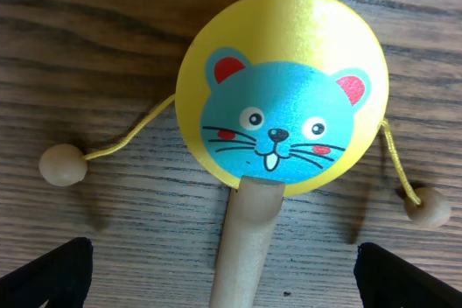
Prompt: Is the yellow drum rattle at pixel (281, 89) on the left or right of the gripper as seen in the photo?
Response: right

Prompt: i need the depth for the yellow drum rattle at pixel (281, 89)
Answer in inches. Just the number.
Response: 2.6

